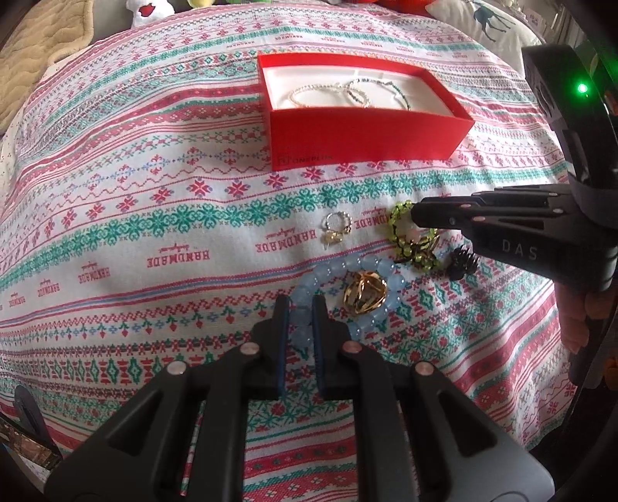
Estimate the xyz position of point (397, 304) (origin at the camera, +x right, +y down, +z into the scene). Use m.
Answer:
(0.063, 0.039, 0.140)

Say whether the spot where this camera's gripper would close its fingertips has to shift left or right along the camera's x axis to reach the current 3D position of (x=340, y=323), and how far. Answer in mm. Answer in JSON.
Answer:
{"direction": "right", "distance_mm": 18}

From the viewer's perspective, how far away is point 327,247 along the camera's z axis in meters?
0.156

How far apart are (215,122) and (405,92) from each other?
0.187 meters

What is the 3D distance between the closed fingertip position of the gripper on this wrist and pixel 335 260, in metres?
0.040

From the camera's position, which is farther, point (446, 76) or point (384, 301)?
point (446, 76)

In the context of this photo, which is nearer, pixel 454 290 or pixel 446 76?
pixel 454 290

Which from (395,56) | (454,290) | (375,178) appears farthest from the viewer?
(395,56)

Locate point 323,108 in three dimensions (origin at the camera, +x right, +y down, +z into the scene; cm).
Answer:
(1.5, -8.3, 12.8)

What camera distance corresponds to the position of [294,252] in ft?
0.504

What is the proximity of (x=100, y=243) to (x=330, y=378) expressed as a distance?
161 mm

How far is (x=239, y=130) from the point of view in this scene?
0.627 feet

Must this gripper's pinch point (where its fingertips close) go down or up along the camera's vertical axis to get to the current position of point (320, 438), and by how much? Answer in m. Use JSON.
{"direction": "down", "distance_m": 0.072}

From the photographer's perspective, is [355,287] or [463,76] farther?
[463,76]

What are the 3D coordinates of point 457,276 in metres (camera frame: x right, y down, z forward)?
(0.121, 0.025, 0.152)

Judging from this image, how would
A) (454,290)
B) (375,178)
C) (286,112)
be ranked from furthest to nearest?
(375,178)
(454,290)
(286,112)

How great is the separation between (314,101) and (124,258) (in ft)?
0.582

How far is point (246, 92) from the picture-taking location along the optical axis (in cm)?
20.7

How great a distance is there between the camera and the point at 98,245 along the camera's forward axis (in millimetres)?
121

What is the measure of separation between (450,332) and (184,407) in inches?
6.32

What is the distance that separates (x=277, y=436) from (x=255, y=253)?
113 millimetres

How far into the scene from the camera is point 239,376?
63 mm

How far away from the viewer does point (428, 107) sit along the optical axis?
17.8 cm

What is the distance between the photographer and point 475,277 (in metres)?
0.151

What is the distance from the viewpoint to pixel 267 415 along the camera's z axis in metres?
0.101

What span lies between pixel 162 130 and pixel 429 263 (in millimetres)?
245

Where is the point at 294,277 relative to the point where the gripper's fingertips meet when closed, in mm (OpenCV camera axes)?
(-3, -14, 16)
